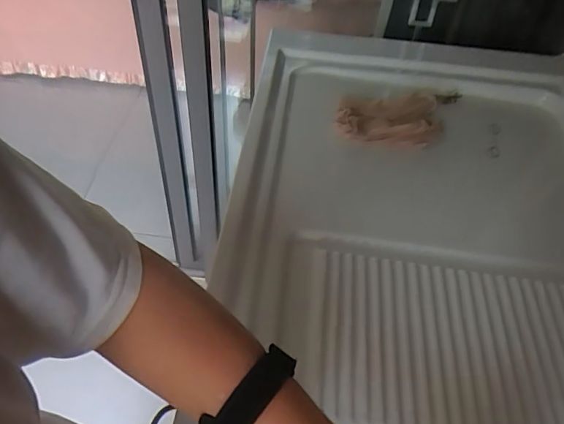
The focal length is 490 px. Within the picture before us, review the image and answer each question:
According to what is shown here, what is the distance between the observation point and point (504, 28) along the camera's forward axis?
0.872 m

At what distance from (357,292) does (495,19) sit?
0.584 m

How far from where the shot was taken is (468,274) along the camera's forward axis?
1.899ft

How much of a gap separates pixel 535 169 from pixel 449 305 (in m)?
0.432

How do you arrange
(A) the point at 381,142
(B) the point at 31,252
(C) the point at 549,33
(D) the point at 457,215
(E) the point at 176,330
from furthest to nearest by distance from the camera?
(D) the point at 457,215 → (C) the point at 549,33 → (A) the point at 381,142 → (E) the point at 176,330 → (B) the point at 31,252

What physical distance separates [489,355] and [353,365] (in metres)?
0.163

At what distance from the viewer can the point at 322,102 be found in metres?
0.900

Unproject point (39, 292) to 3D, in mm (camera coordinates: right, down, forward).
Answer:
(-122, 41, 248)

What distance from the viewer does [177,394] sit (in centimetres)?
30.7

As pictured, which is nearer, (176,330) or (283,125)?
(176,330)

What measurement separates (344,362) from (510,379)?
0.648ft

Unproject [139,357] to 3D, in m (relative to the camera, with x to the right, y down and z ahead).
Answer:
(-0.087, 0.089, 0.302)

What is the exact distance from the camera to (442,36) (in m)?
0.905

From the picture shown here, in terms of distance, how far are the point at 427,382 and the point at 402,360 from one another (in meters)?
0.041

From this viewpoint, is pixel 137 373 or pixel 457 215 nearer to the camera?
pixel 137 373

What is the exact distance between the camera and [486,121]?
2.736 feet

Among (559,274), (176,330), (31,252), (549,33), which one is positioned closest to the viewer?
(31,252)

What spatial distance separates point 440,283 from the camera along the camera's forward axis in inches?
23.02

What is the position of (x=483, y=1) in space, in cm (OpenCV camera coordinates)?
(34.7, -36.3, 84.9)

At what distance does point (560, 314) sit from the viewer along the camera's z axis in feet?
1.899

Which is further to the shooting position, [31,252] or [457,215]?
[457,215]

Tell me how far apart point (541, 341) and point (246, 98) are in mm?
1738

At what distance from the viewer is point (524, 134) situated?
0.842 metres
